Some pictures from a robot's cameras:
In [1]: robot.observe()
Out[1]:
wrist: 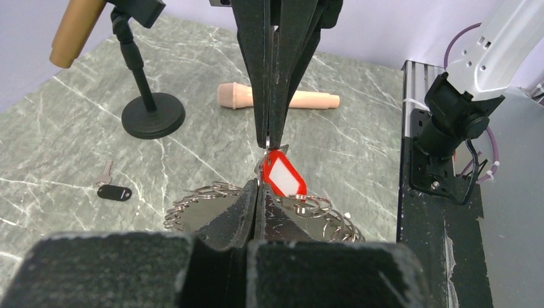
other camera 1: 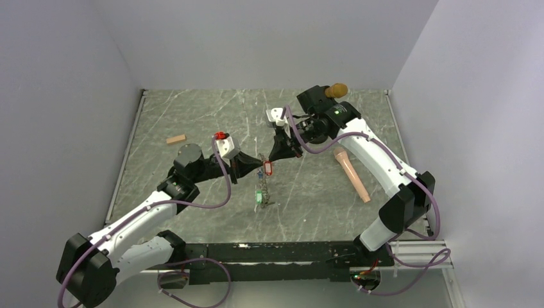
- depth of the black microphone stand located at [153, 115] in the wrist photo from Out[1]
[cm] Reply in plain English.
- 49.0 cm.
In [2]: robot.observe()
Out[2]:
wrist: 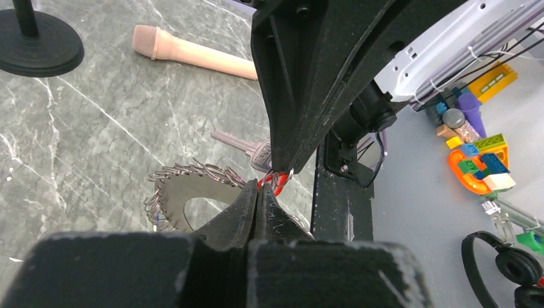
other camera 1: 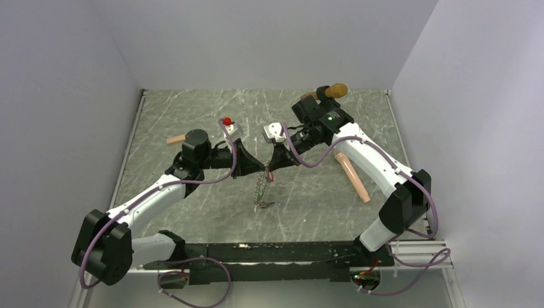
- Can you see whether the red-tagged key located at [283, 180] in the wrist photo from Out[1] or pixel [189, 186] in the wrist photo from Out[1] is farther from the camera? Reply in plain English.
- Pixel [189, 186] in the wrist photo from Out[1], I'd say.
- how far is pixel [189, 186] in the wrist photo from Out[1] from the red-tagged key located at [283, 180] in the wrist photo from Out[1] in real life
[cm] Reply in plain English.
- About 29.5 cm.
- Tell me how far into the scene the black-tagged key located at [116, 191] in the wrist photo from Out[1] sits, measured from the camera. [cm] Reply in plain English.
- The camera is 40.9 cm from the black-tagged key located at [116, 191] in the wrist photo from Out[1].
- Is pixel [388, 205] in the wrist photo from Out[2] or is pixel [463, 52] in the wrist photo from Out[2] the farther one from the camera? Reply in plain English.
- Pixel [463, 52] in the wrist photo from Out[2] is the farther one.
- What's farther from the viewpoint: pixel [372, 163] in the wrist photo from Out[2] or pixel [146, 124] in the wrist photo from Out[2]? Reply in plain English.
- Pixel [372, 163] in the wrist photo from Out[2] is the farther one.
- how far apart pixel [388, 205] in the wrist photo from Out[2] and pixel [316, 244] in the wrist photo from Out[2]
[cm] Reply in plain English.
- Best guess: 53.6 cm.
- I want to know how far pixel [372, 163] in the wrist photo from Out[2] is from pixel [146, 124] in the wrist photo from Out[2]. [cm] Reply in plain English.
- About 42.3 cm, straight-line.
